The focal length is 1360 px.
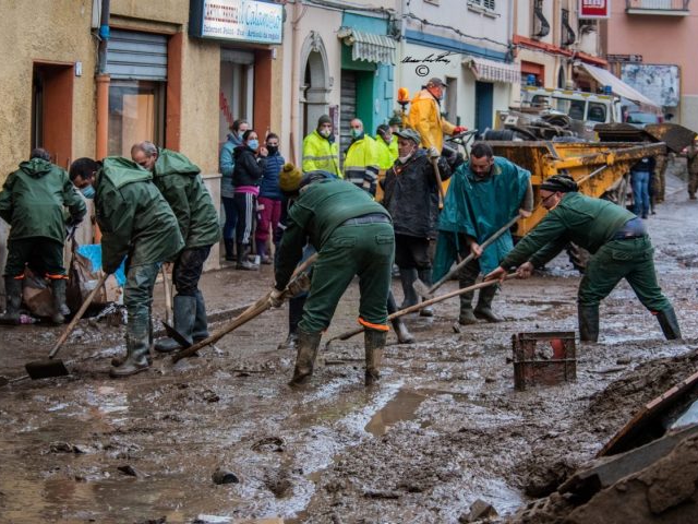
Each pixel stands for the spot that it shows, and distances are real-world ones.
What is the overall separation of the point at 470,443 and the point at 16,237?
568cm

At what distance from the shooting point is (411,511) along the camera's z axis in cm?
609

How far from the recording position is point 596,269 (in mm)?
10144

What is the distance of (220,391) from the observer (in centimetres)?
881

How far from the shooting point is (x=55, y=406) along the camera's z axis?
27.5 ft

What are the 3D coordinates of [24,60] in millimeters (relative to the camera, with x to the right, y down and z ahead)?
(-2947, -1828, 12424)

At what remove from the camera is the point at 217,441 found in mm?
7426

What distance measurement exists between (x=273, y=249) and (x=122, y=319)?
5898 mm

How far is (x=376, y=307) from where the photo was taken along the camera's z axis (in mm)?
8897

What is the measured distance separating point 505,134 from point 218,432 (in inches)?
415

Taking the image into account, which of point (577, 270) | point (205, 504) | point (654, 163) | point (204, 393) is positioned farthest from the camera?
point (654, 163)

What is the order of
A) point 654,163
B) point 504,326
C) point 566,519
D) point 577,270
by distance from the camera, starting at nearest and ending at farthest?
point 566,519 → point 504,326 → point 577,270 → point 654,163

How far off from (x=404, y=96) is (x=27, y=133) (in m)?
7.60

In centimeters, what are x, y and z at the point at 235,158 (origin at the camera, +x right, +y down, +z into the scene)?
(-136, -123, 1633)

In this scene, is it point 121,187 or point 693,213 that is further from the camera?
point 693,213

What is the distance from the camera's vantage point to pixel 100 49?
13716mm

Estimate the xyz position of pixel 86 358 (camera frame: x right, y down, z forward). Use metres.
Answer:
(-1.97, 0.72, 10.25)

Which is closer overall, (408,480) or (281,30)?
(408,480)

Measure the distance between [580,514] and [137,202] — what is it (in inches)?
205

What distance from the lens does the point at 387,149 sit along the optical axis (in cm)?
1725

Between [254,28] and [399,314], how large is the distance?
728 cm

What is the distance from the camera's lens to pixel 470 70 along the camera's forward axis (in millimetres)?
27068

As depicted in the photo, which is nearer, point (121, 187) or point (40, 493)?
point (40, 493)
